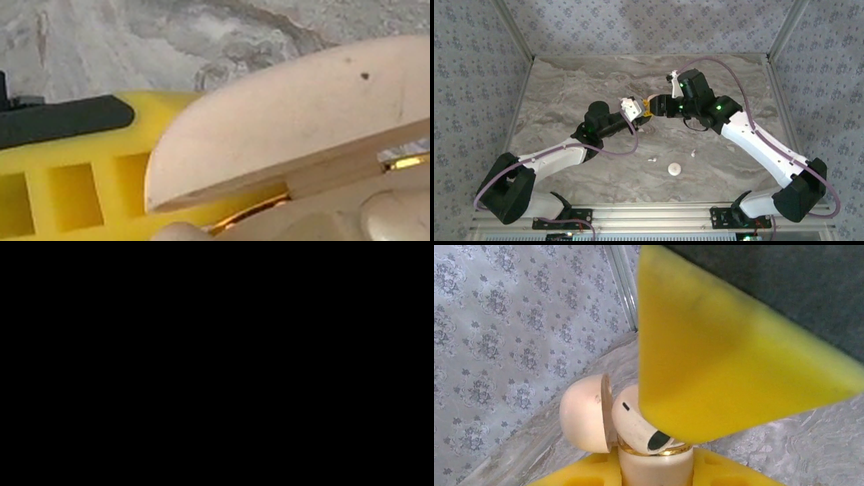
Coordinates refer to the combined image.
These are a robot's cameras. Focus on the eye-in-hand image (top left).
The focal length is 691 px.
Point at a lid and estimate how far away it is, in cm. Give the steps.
Location: (317, 115)
Endpoints: (297, 58), (333, 165)
Span in pixels = √((333 - 297)² + (165 - 58)²) = 113 px
Actual span ≈ 1.5 cm
Distance from the camera = focal length × actual span / span in pixels = 691 × 1.5 / 113 = 9.2 cm
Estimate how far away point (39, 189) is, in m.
0.109
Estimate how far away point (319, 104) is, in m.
0.087
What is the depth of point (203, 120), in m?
0.089
